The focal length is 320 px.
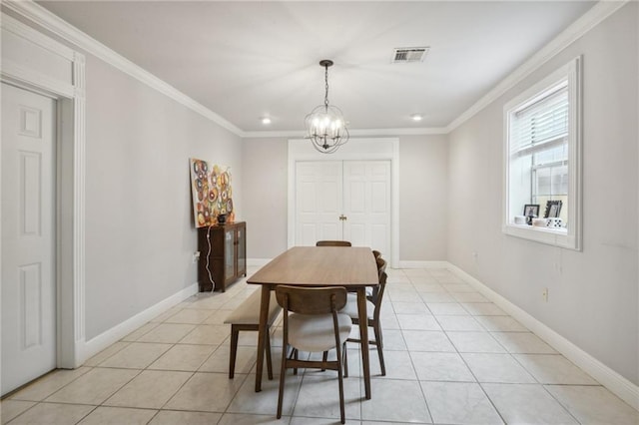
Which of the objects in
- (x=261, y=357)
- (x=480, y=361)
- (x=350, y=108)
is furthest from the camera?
(x=350, y=108)

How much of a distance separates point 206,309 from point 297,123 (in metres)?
3.18

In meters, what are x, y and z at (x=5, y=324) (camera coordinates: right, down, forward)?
(-1.99, 0.71, 2.04)

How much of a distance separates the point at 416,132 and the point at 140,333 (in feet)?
16.4

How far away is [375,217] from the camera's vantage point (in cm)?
588

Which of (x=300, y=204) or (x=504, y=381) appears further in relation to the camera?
(x=300, y=204)

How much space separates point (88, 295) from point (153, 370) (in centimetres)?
80

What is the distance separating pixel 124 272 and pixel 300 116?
10.3 ft

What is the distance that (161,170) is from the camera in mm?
3521

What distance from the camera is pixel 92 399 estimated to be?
2025 mm

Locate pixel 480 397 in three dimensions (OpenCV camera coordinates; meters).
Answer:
(1.02, 1.17, 2.03)

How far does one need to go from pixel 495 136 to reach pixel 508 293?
5.96 feet

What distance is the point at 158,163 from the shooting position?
3467 millimetres

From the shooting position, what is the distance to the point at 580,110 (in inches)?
93.1

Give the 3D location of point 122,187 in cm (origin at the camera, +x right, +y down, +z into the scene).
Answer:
(-178, -23, 291)

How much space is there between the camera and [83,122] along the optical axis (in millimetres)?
2471

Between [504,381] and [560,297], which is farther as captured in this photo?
[560,297]

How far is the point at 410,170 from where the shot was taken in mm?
5727

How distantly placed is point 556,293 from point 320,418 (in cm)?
218

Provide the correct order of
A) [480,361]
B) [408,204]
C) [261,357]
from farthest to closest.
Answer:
[408,204] > [480,361] > [261,357]

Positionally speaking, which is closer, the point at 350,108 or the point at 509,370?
the point at 509,370

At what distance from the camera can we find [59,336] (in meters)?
2.39

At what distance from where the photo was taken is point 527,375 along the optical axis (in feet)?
7.47
